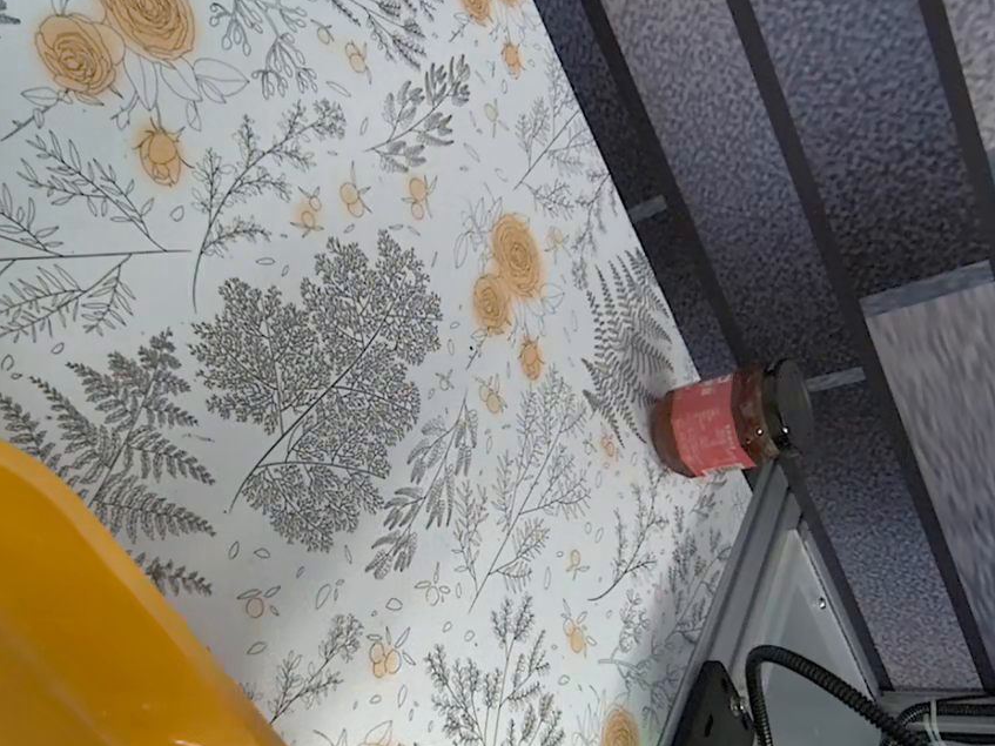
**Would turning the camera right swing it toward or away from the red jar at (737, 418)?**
toward

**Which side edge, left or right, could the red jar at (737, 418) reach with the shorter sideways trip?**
right

